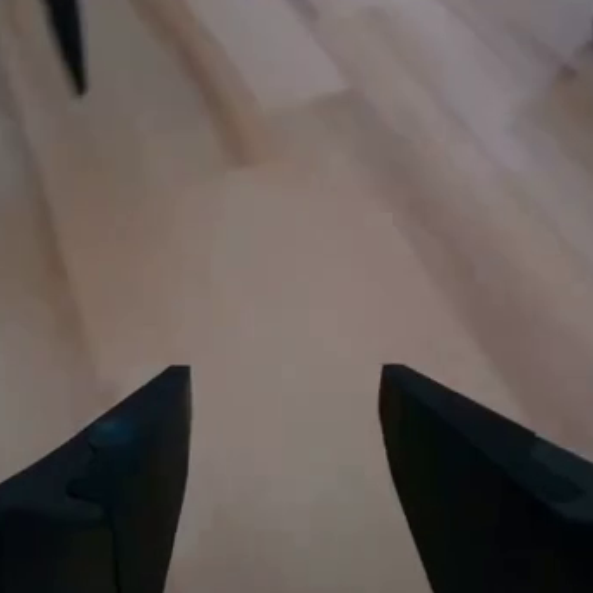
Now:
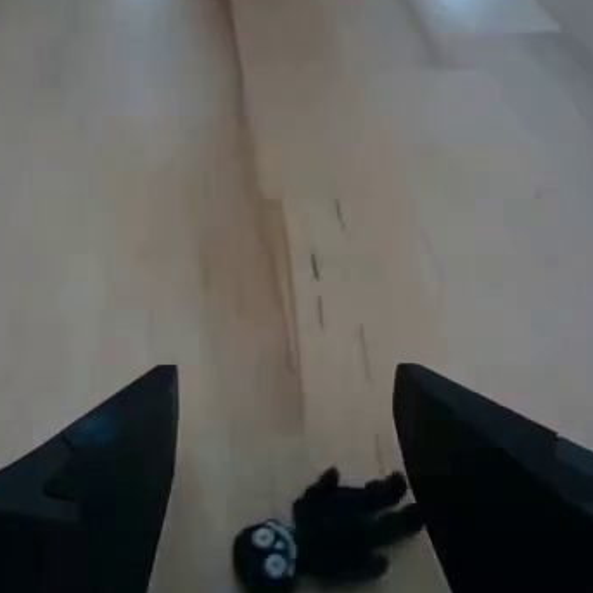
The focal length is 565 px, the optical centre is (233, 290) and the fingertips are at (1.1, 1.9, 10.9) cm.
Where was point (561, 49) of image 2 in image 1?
[351, 112]
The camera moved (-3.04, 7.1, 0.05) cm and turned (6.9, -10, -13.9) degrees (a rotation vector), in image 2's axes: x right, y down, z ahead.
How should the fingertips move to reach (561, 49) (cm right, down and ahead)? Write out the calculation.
Match in image 1: (351, 112)
Lens distortion: small
Without the rotation = (351, 112) rotated by (-6.9, 10, 13.9) degrees = (487, 222)
Shift in y = 222 - 49 = 173 px
Pixels from centre = 222 - 290 = -68 px
Depth = (focal length * move down - pixels from centre * move ahead) / shift = (565 * 7.1 - (-68) * 0.05) / 173 = (4011.5 - (-3.4)) / 173 = 4014.9 / 173 = 23.2 cm
Right of the camera: about 13.7 cm
Down from the camera: about -10.1 cm
Offset = (right, down, depth) - fingertips = (13.7, -10.1, 23.2) - (1.1, 1.9, 10.9) = (12.6, -12.0, 12.3) cm
If I closed now, would that point be between the fingertips? no
